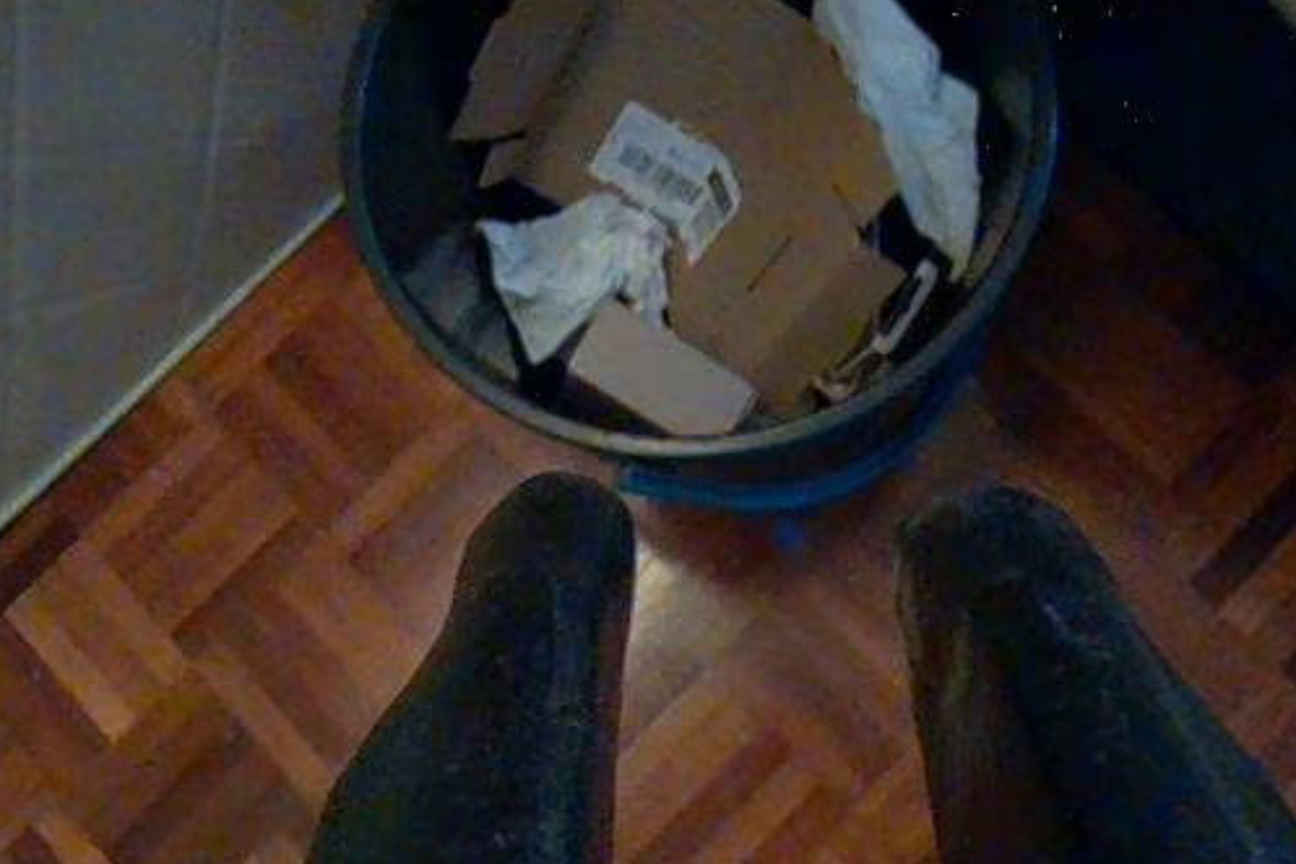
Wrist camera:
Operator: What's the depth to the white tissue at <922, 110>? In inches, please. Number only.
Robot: 16.8
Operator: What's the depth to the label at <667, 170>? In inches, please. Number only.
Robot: 20.7
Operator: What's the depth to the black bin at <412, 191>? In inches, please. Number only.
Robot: 17.9
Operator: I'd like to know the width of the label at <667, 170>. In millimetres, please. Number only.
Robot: 45
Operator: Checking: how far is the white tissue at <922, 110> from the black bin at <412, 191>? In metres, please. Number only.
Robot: 0.219
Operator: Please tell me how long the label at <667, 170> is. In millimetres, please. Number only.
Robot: 72
